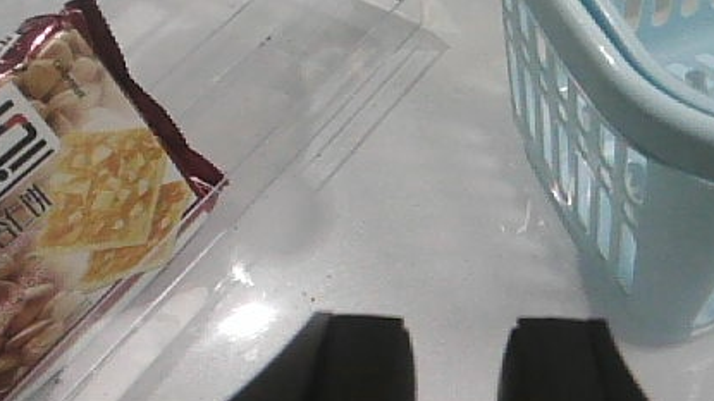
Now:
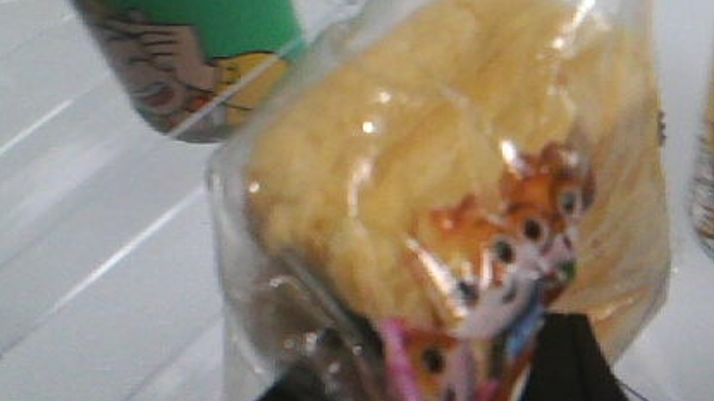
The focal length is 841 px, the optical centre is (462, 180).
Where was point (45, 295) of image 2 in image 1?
out of view
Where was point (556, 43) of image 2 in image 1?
out of view
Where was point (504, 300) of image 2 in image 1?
out of view
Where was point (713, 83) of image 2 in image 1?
out of view
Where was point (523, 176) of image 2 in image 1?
out of view
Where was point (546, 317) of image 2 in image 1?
out of view
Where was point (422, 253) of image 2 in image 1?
out of view
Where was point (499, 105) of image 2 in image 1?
out of view
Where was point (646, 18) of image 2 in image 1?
out of view
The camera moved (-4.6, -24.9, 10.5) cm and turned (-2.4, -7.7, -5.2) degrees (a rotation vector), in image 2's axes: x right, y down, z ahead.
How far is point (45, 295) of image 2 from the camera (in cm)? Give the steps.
Same point in image 1: out of view, so can't triangulate
Estimated depth ≈ 49.1 cm
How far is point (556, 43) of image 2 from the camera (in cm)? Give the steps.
Same point in image 1: out of view, so can't triangulate
Estimated depth ≈ 12.9 cm
